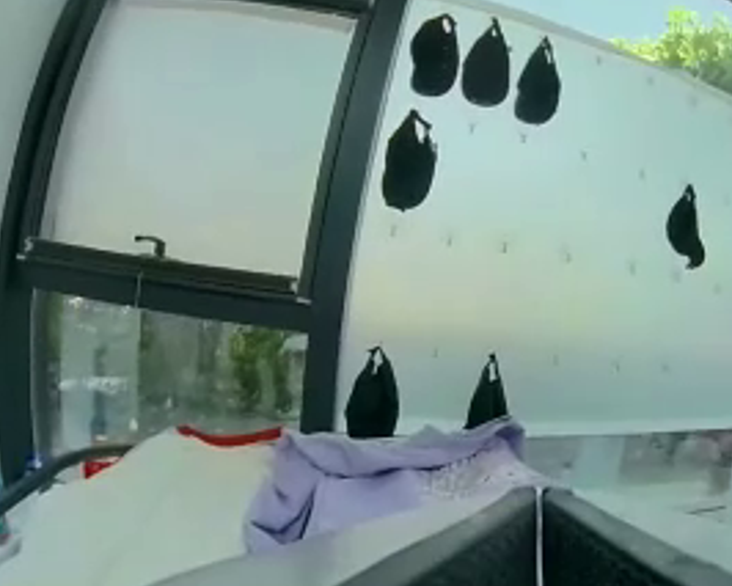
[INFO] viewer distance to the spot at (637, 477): 1.093 metres.
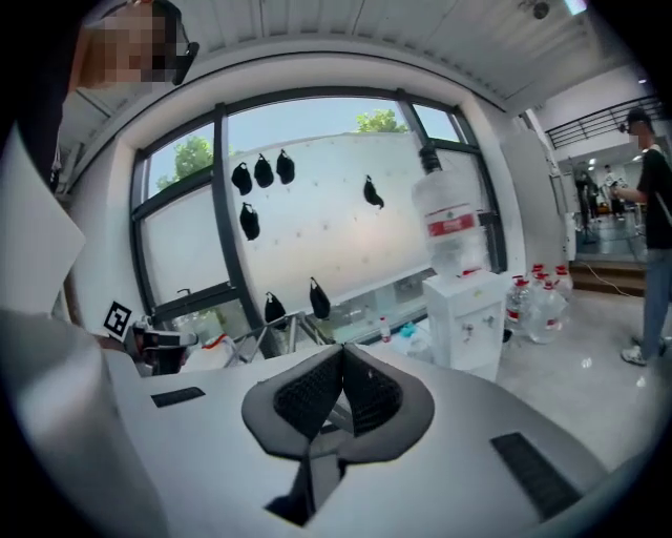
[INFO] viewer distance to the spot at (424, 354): 0.887 metres.
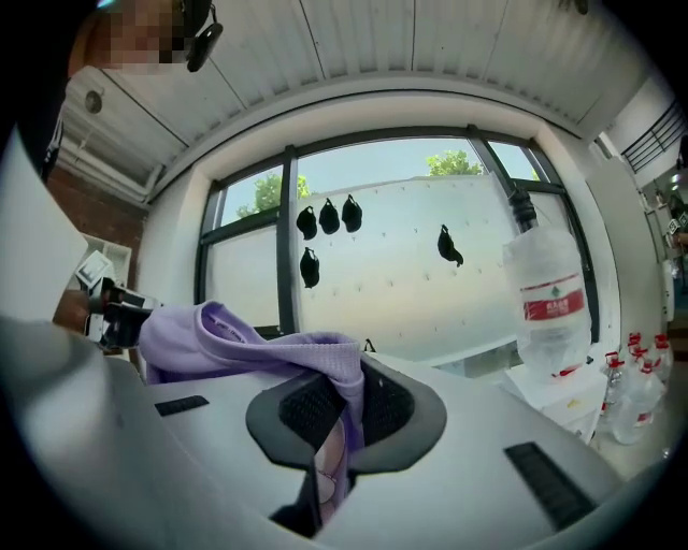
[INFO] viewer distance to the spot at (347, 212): 1.039 metres.
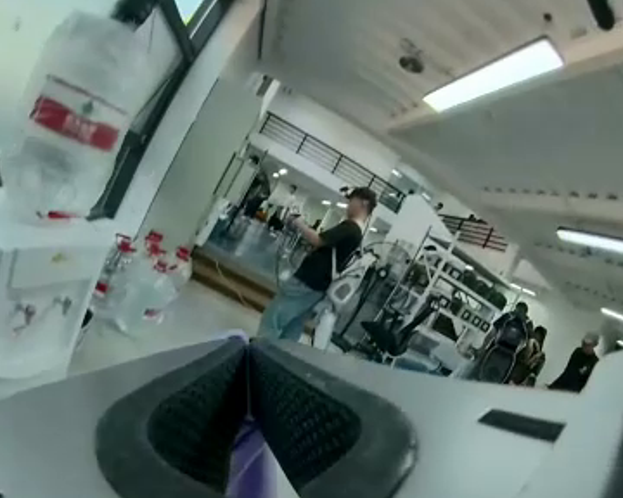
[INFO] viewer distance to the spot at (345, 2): 1.614 metres.
